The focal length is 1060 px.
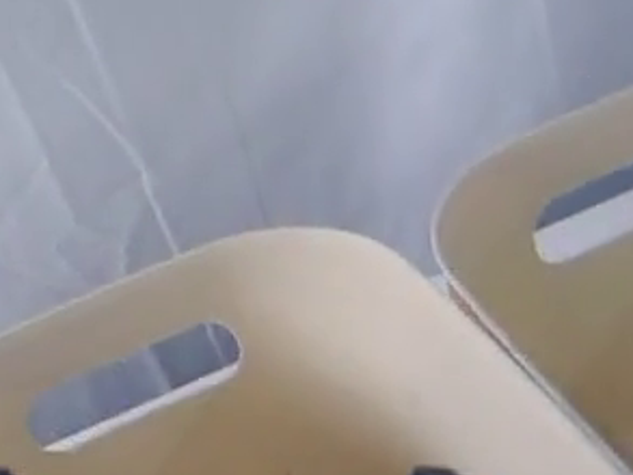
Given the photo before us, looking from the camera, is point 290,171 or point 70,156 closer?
point 70,156

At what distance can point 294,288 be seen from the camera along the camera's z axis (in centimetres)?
35.4

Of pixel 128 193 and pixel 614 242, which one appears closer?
pixel 614 242

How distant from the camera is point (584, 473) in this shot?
25.1cm

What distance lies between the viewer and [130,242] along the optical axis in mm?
556

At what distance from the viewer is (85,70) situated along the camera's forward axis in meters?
0.500

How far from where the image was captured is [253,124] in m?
0.550

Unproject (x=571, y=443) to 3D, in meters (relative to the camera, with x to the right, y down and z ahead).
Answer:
(0.058, 0.047, 0.252)

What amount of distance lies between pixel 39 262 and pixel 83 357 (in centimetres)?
20.7

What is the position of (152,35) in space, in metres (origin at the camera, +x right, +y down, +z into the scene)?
(-0.078, -0.097, 0.504)

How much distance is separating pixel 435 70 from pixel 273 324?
0.248 m

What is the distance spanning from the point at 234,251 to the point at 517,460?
0.116 metres

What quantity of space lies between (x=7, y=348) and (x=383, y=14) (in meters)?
0.287

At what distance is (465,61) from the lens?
1.863 ft

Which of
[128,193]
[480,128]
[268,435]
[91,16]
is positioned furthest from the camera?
[480,128]

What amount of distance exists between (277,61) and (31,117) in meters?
0.126

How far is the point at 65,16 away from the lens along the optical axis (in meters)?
0.482

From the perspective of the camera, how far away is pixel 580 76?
0.591 m

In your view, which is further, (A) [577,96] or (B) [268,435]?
(A) [577,96]

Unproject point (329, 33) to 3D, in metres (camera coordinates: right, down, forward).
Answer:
(0.006, -0.102, 0.540)

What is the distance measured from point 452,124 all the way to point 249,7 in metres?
0.136

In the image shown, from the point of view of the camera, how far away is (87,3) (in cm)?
48.3

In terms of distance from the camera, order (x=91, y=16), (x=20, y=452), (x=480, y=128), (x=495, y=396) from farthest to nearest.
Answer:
1. (x=480, y=128)
2. (x=91, y=16)
3. (x=20, y=452)
4. (x=495, y=396)
